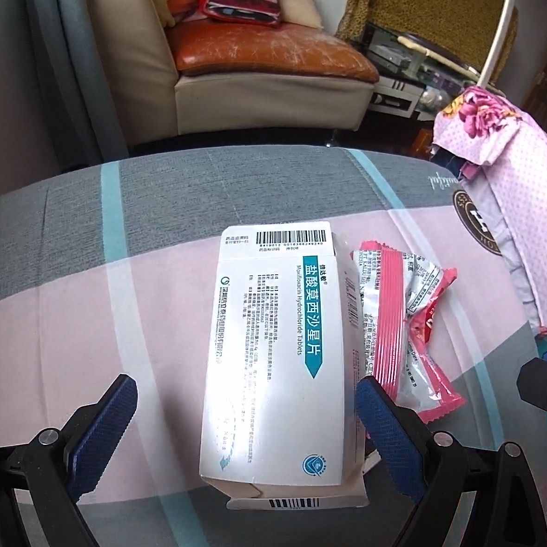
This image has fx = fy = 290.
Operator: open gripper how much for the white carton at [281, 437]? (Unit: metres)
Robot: about 0.069 m
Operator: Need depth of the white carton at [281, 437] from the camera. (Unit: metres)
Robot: about 0.101 m
